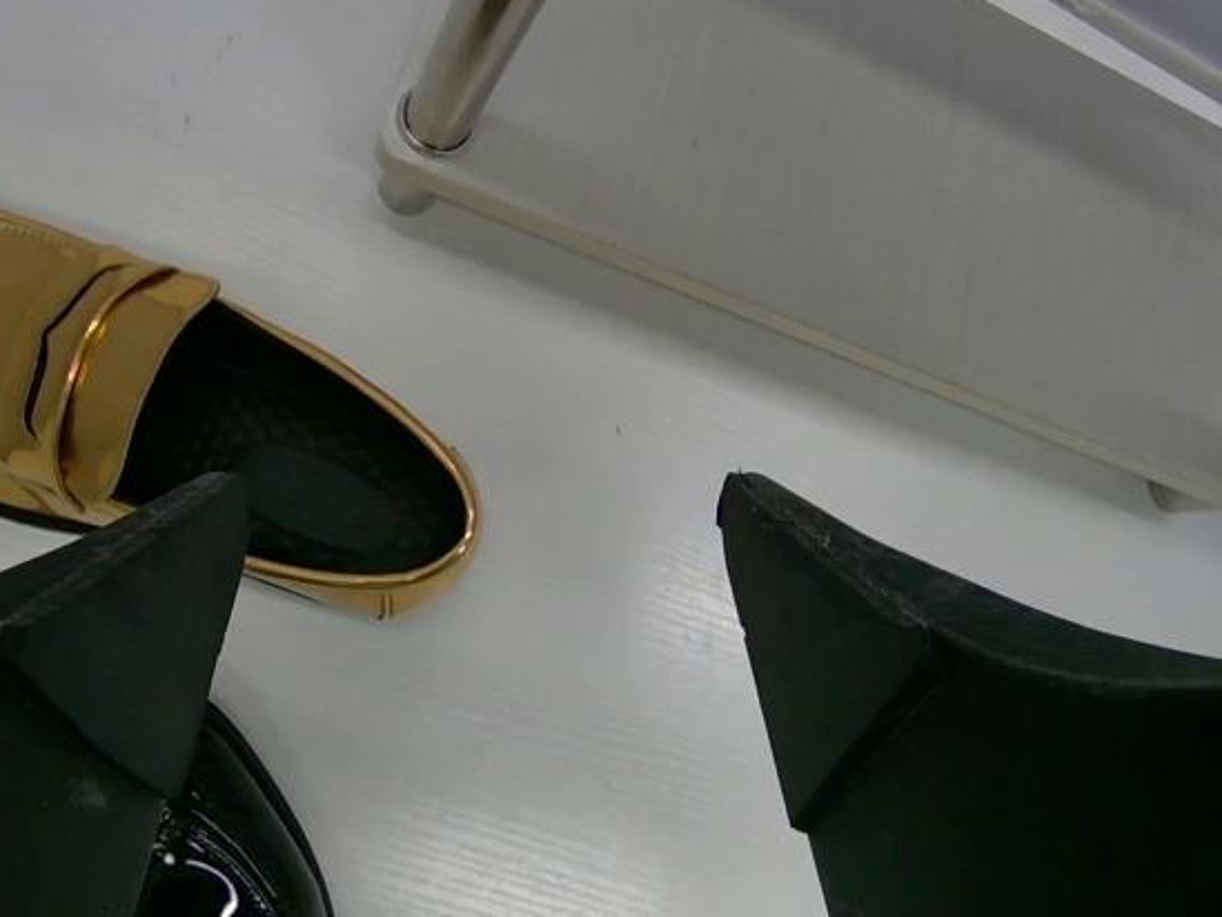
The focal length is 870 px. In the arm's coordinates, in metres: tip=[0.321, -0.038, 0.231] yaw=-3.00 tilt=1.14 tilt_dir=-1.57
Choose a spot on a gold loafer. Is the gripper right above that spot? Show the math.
Gold loafer: at (61, 377)
Going straight down, the gripper lands at: (351, 545)
Offset right in the image ≈ -0.096 m
Offset up in the image ≈ 0.048 m
Image right, in the arm's axes = (cos(yaw), sin(yaw)) = (cos(-3.00), sin(-3.00)) = (-0.990, -0.141)
Image up, in the arm's axes = (-sin(yaw), cos(yaw)) = (0.141, -0.990)
Move = offset right · image right + offset up · image up = -0.096 · (-0.990, -0.141) + 0.048 · (0.141, -0.990) = (0.102, -0.034) m
Target = tip + move = (0.321, -0.038) + (0.102, -0.034) = (0.423, -0.072) m
Length of the move = √(0.102² + (-0.034)²) = 0.108 m
Lined up (within 0.02 m)? 0.108 ≥ 0.02, so no
